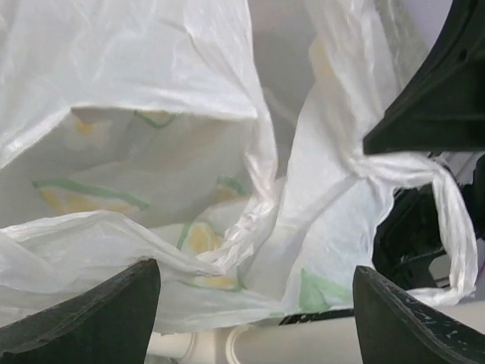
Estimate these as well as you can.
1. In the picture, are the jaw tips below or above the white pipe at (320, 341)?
above
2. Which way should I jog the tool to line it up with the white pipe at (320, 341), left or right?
right
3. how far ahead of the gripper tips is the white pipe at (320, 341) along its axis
about 0.017 m
